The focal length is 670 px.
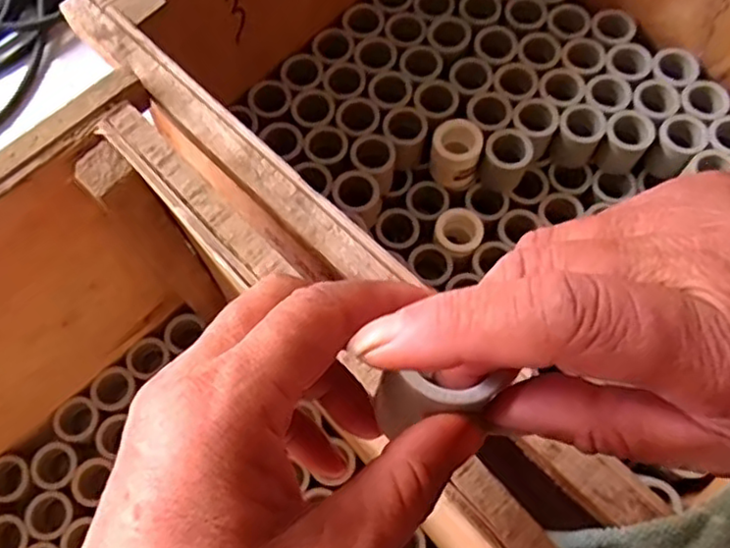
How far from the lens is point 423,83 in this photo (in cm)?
49.8

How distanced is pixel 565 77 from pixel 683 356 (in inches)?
16.07

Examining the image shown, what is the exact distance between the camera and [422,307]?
154 millimetres

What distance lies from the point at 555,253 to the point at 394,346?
0.045m

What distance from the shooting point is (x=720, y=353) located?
0.452 ft

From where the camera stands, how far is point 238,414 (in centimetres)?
14.5

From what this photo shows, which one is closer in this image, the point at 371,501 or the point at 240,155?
the point at 371,501

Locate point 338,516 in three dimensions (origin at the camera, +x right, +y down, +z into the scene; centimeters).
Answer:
(-0.6, 5.6, 15.6)

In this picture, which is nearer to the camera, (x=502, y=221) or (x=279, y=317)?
(x=279, y=317)

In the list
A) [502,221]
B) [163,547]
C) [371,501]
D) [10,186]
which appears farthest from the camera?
[502,221]

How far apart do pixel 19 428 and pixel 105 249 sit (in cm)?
16.3

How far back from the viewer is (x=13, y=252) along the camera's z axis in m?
0.338

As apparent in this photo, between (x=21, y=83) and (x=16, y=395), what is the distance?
1.170 feet

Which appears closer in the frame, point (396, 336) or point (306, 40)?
point (396, 336)

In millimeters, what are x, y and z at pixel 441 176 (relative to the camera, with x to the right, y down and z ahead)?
(56, -72, 502)

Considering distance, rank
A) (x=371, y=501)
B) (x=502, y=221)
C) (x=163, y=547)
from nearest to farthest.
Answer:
1. (x=163, y=547)
2. (x=371, y=501)
3. (x=502, y=221)

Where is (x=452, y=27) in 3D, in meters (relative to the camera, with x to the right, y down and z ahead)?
(0.067, -0.187, 0.517)

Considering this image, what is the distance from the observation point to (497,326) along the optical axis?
143 mm

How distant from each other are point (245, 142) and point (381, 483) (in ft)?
0.646

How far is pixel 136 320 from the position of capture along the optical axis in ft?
1.585

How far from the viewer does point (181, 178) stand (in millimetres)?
299

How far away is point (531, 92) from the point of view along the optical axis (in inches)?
19.54

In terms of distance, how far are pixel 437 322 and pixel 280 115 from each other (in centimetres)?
36.3
